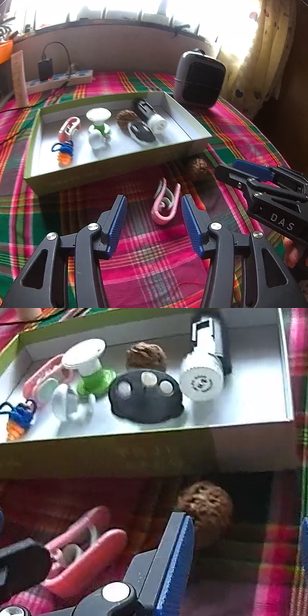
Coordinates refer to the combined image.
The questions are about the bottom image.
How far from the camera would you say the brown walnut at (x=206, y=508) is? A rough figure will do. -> Roughly 15 centimetres.
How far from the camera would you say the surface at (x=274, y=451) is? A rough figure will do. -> The surface at (x=274, y=451) sits about 16 centimetres away.
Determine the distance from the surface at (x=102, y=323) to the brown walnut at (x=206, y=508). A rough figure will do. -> Roughly 21 centimetres in a straight line.
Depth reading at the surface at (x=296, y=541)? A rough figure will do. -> Roughly 15 centimetres.
